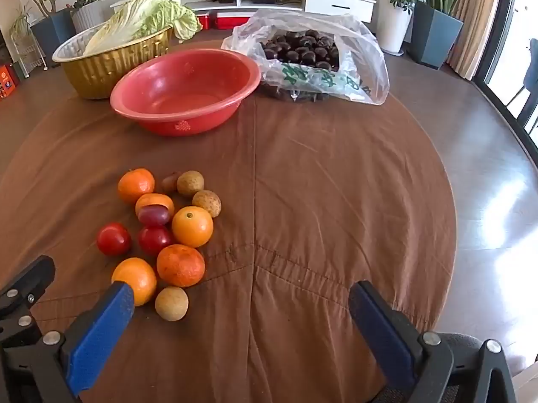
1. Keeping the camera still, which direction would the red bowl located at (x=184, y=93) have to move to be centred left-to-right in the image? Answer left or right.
right
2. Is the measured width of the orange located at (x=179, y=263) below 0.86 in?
no
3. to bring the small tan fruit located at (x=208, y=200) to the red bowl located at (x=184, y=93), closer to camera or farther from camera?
farther
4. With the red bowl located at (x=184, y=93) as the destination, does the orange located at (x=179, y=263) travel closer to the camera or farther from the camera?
farther
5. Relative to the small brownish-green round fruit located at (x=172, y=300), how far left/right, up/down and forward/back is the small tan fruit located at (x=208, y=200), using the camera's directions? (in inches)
right: 0.9 in / up: 3.0 in / forward: 2.0 in
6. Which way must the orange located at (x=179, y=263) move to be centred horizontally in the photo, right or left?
right
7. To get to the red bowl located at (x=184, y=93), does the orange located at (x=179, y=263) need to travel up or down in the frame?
up
